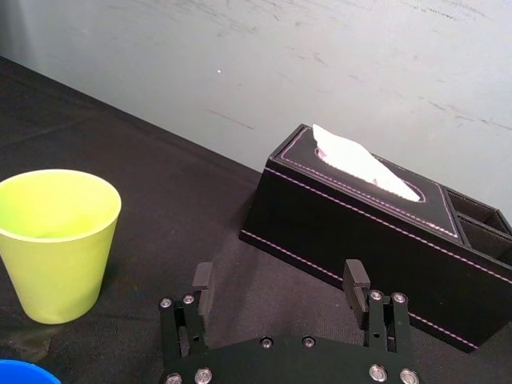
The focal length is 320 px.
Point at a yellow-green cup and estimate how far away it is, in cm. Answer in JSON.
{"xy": [55, 245], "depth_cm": 15.3}
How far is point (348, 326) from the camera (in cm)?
26.8
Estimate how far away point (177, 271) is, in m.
0.261
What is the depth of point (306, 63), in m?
0.602
